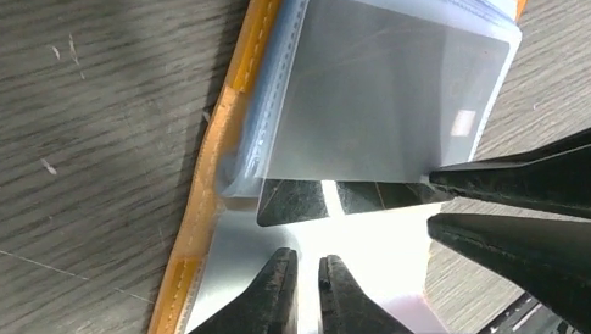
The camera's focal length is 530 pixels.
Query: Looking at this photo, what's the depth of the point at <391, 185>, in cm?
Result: The camera is 15.2 cm from the point at <391, 185>.
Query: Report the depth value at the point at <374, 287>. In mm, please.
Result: The depth is 174 mm.
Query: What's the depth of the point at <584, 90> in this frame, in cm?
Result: The depth is 24.0 cm.
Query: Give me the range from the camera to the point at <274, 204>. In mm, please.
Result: Around 134 mm.
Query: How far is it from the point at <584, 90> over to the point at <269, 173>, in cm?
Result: Looks like 18.2 cm.
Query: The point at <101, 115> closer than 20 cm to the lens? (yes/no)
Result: Yes
